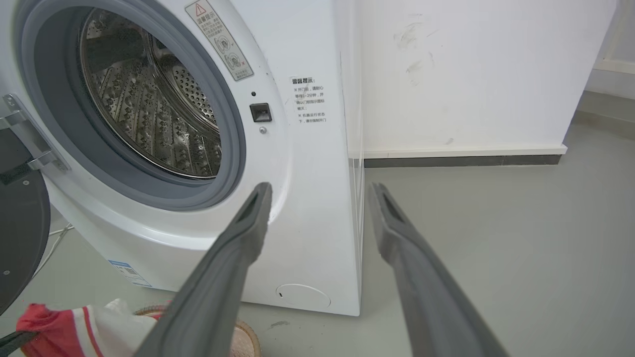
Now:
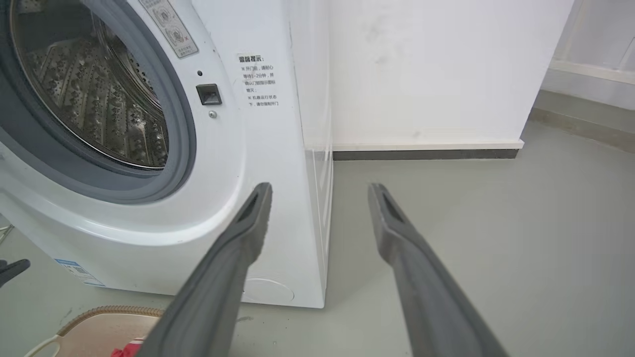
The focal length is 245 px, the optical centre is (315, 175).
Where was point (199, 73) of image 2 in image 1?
[253, 94]
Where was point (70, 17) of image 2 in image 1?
[125, 40]
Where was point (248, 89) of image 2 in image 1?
[299, 107]
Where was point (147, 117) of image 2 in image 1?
[190, 129]
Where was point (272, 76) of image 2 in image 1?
[321, 95]
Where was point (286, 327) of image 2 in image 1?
[321, 333]
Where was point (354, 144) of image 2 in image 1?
[385, 151]
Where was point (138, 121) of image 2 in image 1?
[182, 133]
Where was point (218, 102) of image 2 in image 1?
[269, 119]
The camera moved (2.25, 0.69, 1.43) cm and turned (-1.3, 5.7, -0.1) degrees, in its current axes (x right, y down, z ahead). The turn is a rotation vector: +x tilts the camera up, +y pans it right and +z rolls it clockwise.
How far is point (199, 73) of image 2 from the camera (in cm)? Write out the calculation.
Same point in image 1: (253, 94)
Lens distortion: small
Corrected for the turn = (253, 94) rotated by (1.3, -5.7, 0.1) degrees = (226, 85)
Disparity in x = 226 - 199 = 27 px
Pixels from centre = 226 - 315 = -89 px
Depth = (focal length * move right - pixels from centre * move ahead) / disparity = (245 * 2.25 - (-89) * 1.43) / 27 = (551.25 - (-127.27)) / 27 = 678.52 / 27 = 25.1 cm
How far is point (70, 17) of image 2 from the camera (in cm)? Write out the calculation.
Same point in image 1: (125, 40)
Lens distortion: too large to triangulate
Estimated depth ≈ 47.6 cm
